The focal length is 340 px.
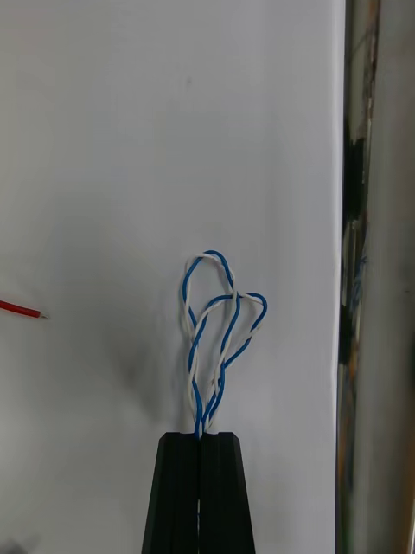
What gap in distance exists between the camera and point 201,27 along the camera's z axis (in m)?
0.086

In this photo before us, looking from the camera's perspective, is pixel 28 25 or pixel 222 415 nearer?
pixel 28 25

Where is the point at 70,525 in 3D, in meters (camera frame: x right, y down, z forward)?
(-0.046, 0.089, 0.120)

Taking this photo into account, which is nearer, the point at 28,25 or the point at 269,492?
the point at 28,25

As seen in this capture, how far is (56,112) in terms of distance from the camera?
0.086 m

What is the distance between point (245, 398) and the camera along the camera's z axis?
0.117 m

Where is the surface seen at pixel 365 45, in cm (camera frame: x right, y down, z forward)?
(4.5, -6.3, 9.2)

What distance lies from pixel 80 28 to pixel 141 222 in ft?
0.161

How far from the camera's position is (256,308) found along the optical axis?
0.109 meters

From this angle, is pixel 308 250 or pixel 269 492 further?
pixel 269 492

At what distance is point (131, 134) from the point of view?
0.090m

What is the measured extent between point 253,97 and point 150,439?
111 mm

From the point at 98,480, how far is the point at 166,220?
0.093 metres

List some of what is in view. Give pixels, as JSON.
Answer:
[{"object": "blue-and-white cable", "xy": [233, 299]}]

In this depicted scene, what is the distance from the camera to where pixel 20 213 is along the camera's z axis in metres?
0.092

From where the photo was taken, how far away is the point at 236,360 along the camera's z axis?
0.113 m

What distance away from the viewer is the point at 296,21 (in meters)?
0.088

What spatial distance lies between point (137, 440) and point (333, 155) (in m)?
0.110
